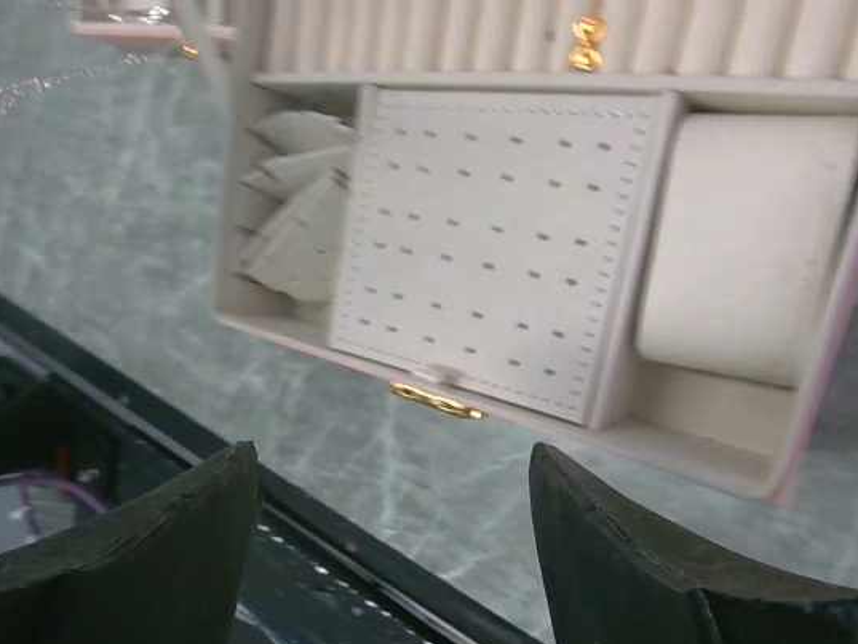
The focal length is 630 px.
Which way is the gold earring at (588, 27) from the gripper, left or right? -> right
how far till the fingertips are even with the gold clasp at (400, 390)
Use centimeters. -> 6.3
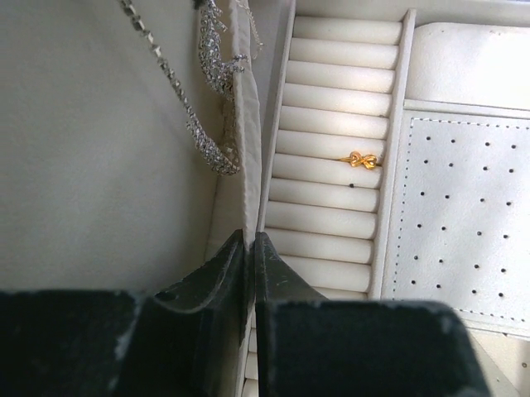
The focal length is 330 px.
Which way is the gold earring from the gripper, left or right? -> right
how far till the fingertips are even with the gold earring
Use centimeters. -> 4.5
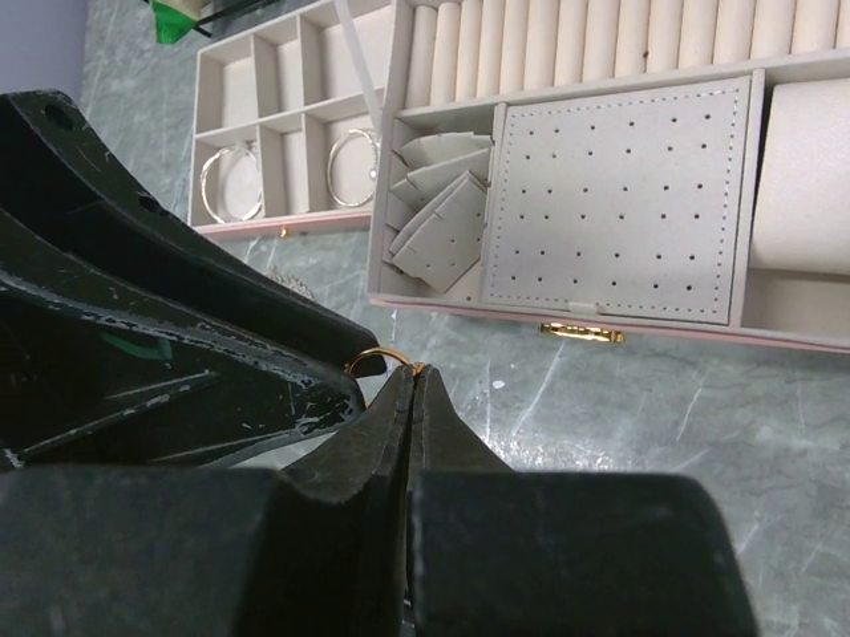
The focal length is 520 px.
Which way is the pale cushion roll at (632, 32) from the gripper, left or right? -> right
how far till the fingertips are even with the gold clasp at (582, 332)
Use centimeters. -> 6.1
